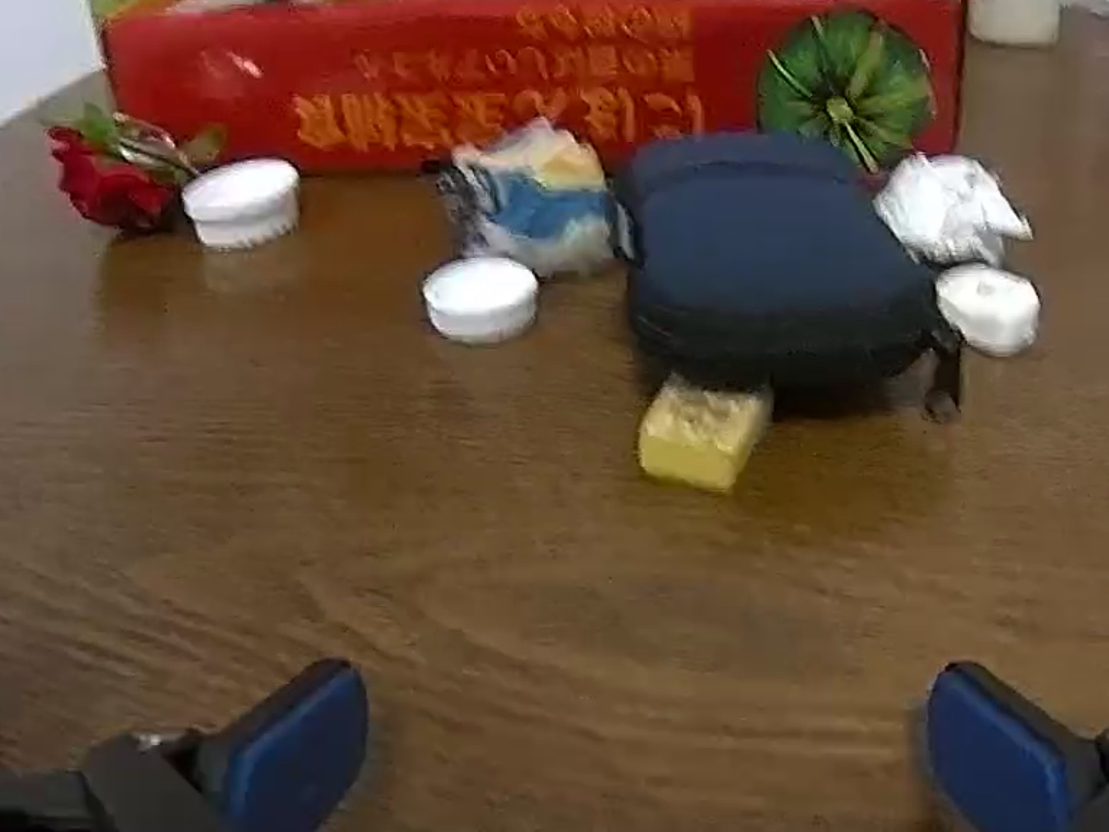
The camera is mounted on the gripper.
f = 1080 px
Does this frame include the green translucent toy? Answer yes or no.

No

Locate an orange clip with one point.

No orange clip in this image

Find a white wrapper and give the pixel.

column 945, row 208

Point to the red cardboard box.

column 531, row 87

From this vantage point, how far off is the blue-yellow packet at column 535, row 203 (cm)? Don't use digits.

Thirty-one centimetres

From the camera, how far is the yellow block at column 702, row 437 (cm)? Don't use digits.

Twenty-two centimetres

